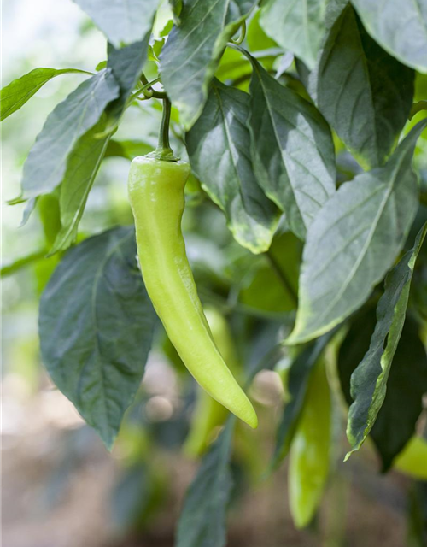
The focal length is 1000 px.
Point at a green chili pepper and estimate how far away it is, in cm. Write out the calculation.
Position in the image: (177, 279)
Endpoints: (138, 159), (251, 426)
Size in the image = √((251 - 138)² + (426 - 159)²) = 290 px
Physical size ≈ 14.4 cm
Distance from the camera = focal length · physical size / size in the image = 1000 · 14.4 / 290 = 49.7 cm
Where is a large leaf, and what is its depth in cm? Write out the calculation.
Position in the image: (97, 328)
Endpoints: (101, 234), (106, 444)
Size in the image = √((106 - 101)² + (444 - 234)²) = 210 px
Physical size ≈ 12.2 cm
Distance from the camera = focal length · physical size / size in the image = 1000 · 12.2 / 210 = 58.1 cm
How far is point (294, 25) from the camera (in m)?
0.449
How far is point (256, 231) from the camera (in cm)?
50.3
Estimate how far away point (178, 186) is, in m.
0.500
